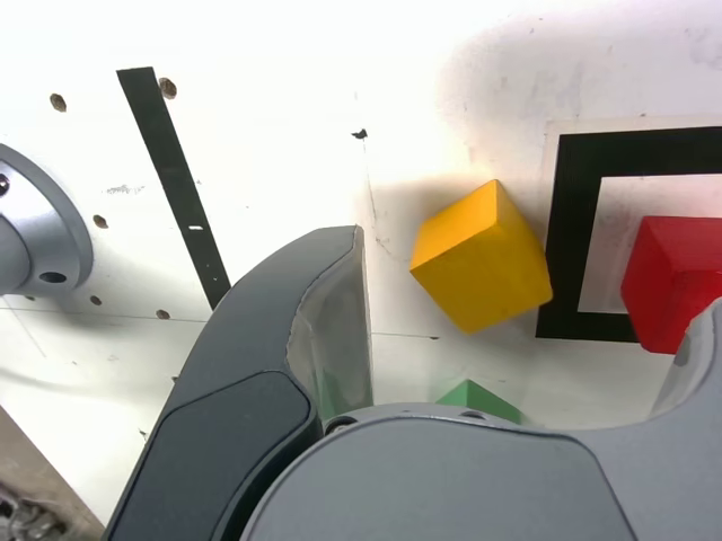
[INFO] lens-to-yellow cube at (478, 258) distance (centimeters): 17
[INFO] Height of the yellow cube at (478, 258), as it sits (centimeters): 4
